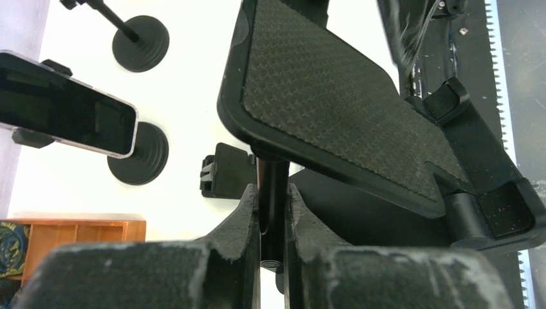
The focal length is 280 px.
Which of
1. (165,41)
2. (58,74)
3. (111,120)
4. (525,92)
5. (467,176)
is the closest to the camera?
(467,176)

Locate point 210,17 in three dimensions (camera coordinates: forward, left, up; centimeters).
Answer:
(51.7, 12.5, 25.8)

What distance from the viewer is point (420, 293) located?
31mm

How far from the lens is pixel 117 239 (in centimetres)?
46.5

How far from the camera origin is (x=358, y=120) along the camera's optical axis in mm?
77

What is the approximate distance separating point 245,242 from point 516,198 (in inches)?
3.36

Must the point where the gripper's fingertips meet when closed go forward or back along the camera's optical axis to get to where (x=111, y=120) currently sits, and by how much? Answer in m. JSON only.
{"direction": "forward", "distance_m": 0.194}

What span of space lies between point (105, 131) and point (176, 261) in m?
0.363

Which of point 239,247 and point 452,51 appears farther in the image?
point 452,51

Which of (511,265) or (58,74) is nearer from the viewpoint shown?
(58,74)

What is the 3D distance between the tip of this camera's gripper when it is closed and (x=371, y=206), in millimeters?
54

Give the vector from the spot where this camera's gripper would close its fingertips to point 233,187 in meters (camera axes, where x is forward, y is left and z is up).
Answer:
(0.226, 0.057, -0.024)

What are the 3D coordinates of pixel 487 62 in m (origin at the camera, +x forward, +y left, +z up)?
(0.413, -0.315, 0.139)

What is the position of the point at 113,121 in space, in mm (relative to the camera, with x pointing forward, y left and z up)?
(345, 204, 42)

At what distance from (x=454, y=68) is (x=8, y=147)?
801 millimetres

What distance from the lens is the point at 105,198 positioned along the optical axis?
48.7 cm

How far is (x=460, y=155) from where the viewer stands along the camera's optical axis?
0.339 feet

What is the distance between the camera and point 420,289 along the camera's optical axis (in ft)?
0.102

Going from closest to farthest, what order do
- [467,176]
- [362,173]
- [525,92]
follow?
1. [362,173]
2. [467,176]
3. [525,92]

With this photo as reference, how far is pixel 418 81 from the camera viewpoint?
0.429 meters

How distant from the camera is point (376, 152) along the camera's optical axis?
72 millimetres

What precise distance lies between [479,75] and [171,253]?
1.669 feet

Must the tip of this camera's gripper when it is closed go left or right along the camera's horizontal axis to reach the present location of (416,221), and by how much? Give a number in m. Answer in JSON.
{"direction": "right", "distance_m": 0.052}

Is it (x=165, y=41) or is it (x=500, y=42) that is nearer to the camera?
(x=500, y=42)

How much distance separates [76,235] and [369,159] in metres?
0.512

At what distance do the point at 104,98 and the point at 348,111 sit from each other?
1.163 ft

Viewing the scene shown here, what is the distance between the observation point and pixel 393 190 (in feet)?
0.226
